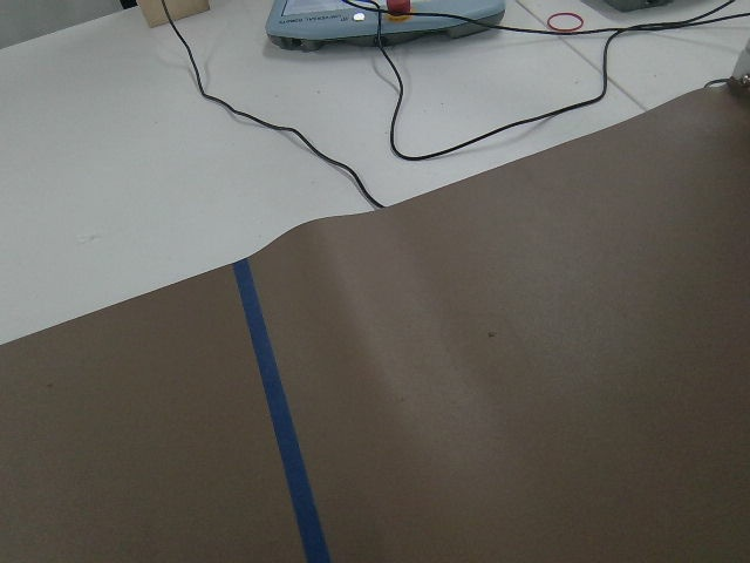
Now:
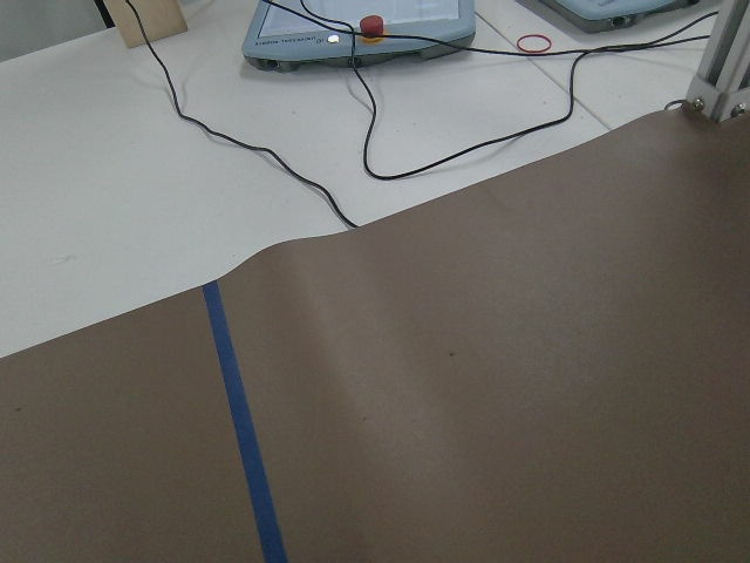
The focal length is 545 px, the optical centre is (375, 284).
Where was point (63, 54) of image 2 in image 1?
[85, 34]
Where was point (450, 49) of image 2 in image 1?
[479, 28]
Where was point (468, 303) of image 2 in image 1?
[506, 283]
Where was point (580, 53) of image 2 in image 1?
[613, 31]
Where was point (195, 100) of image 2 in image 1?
[218, 79]
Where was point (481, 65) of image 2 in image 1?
[510, 43]
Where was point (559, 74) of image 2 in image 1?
[592, 53]
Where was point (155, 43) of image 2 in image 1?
[178, 23]
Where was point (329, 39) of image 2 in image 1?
[355, 17]
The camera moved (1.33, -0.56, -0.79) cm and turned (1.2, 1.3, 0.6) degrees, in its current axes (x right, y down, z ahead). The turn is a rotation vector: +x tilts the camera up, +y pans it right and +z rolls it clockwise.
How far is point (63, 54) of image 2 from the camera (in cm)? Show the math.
Same point in image 1: (85, 34)
Lens distortion: small
With the camera's turn undone = (85, 34) rotated by (-1.2, -1.3, -0.6) degrees = (69, 48)
Parallax in x = 69 - 63 = 6 px, too small to triangulate
Estimated depth ≈ 81.7 cm
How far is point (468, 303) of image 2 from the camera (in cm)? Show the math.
Same point in image 1: (506, 283)
Lens distortion: small
With the camera's turn undone = (506, 283) rotated by (-1.2, -1.3, -0.6) degrees = (493, 293)
Parallax in x = 493 - 468 = 25 px
Pixels from centre = 493 - 375 = 118 px
Depth = (focal length × move right - pixels from centre × move ahead) / parallax = (545 × 1.33 - 118 × (-0.79)) / 25 = (724.85 - (-93.22)) / 25 = 818.07 / 25 = 32.7 cm
